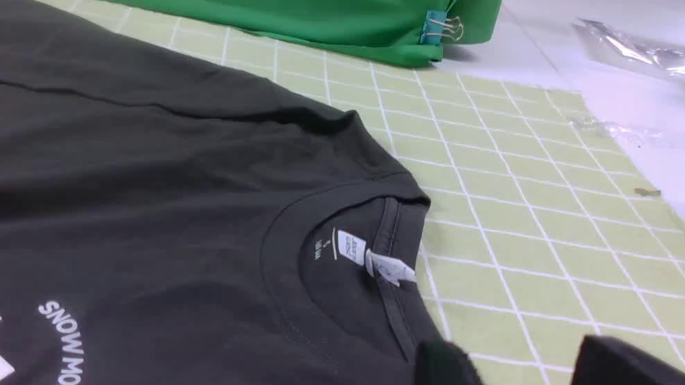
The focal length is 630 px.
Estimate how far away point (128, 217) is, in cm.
35.5
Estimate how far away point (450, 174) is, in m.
0.456
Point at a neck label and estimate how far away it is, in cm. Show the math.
Position in the image: (382, 262)
Endpoints: (366, 257), (416, 281)
Span in pixels = √((416 − 366)² + (281 − 257)²) = 55 px
Actual span ≈ 2.9 cm
Depth = focal length × actual span ÷ span in pixels = 630 × 2.9 ÷ 55 = 33.2 cm
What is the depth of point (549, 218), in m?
0.433
